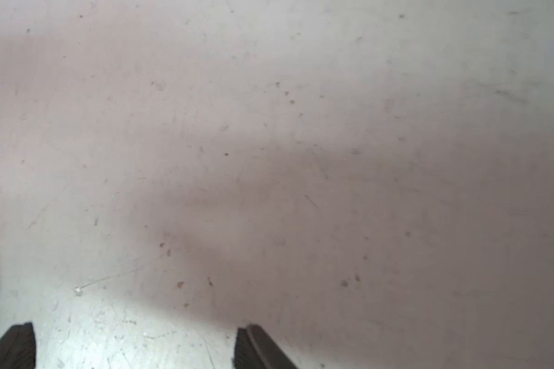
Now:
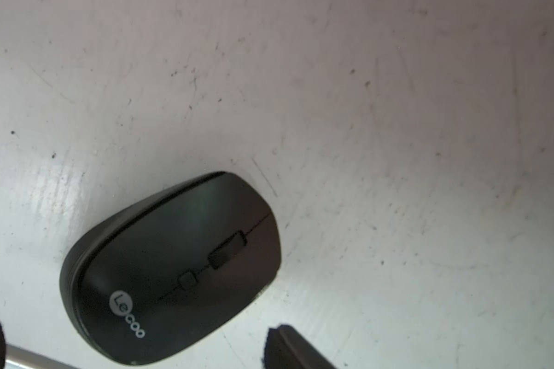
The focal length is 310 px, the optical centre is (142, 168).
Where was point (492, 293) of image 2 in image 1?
out of view
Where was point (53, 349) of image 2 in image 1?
out of view
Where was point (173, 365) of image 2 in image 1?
out of view
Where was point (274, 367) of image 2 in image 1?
on the gripper
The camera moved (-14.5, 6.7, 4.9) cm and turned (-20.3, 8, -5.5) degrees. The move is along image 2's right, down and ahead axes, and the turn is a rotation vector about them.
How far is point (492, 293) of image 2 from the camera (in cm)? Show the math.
Same point in image 1: out of view, so can't triangulate
Depth by eye ≈ 14.6 cm
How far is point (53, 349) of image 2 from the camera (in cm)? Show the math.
Same point in image 1: out of view, so can't triangulate
Depth by eye ≈ 16.3 cm
